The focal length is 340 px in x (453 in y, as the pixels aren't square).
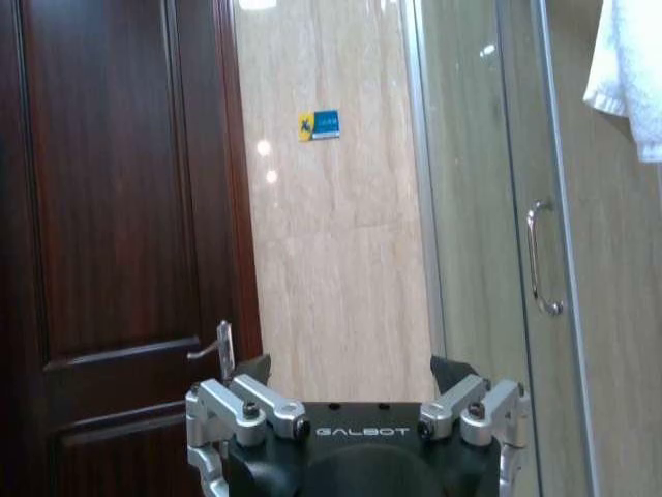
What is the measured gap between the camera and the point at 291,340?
98.5 centimetres

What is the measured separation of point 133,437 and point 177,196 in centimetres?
55.9

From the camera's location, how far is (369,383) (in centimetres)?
102.3

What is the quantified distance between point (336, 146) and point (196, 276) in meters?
0.527

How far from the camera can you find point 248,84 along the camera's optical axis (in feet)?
3.220

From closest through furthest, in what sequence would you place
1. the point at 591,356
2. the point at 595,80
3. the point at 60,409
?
the point at 595,80, the point at 591,356, the point at 60,409

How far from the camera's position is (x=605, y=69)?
1.559ft

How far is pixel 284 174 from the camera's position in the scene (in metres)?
0.994

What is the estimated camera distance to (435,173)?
3.347ft

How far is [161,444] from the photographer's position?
1010mm

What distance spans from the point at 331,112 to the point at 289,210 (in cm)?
26.1

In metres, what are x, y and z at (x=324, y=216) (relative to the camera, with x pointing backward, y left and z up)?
(-1.011, 0.025, 0.080)

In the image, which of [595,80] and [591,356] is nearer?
[595,80]

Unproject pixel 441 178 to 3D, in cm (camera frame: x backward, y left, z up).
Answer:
(-99.5, -32.3, 16.4)

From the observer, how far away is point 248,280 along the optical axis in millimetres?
946

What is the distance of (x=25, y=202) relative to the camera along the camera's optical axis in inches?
38.30

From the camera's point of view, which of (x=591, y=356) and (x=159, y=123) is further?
(x=159, y=123)

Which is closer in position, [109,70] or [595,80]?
[595,80]

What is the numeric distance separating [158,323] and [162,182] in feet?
1.062

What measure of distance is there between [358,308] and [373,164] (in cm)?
33.6

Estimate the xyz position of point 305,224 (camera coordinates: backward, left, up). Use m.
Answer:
(-1.001, 0.080, 0.063)

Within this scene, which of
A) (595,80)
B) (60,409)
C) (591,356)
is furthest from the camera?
(60,409)

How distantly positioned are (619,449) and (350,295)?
64.8 cm
